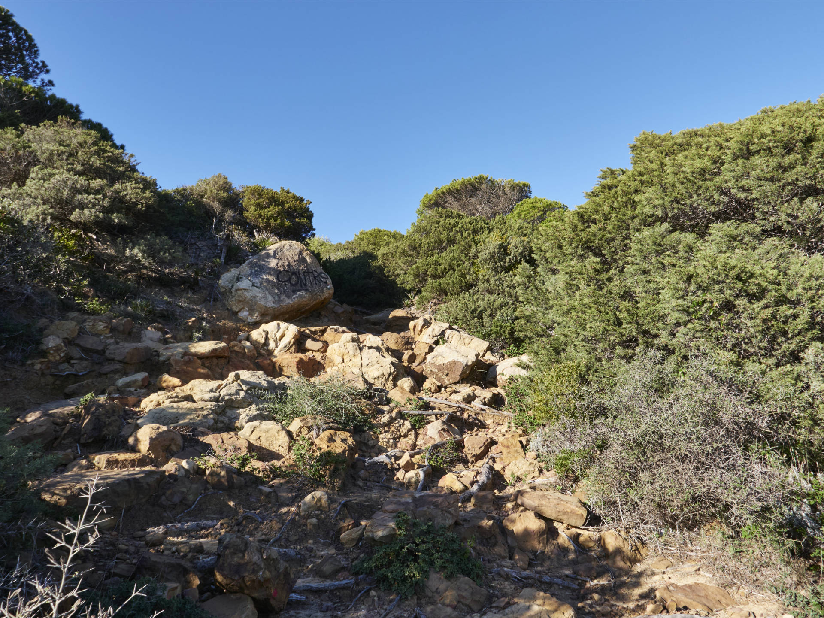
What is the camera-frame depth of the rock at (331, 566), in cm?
463.7
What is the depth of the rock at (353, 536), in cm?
506.2
